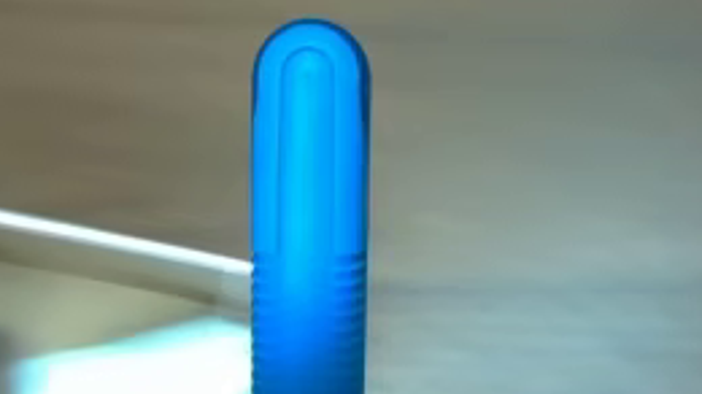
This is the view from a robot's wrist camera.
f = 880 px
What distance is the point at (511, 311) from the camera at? 14.1 inches
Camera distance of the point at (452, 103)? 15.4 inches
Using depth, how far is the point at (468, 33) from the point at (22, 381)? 10.0 inches
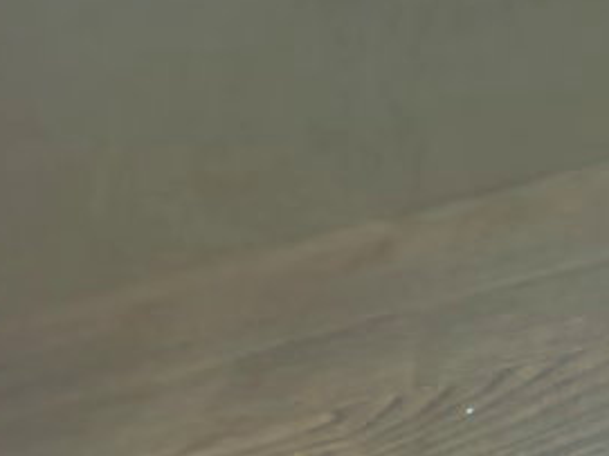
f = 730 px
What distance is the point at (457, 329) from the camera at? 17.1 inches
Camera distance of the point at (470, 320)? 17.3 inches
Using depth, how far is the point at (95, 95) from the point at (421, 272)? 11.4 inches
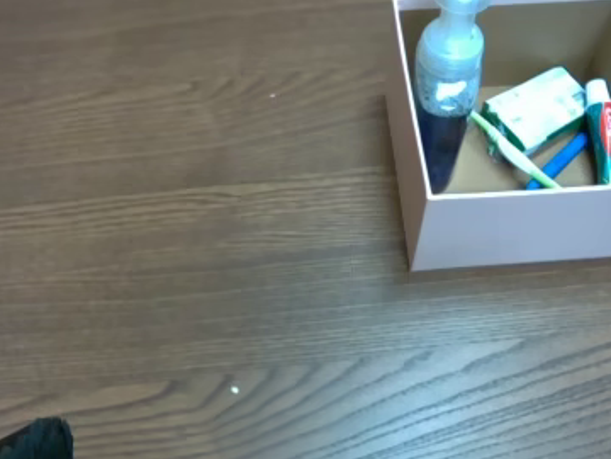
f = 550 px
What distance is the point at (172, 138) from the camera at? 19.7 inches
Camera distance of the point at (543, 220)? 13.9 inches
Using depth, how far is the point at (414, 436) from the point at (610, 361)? 5.9 inches
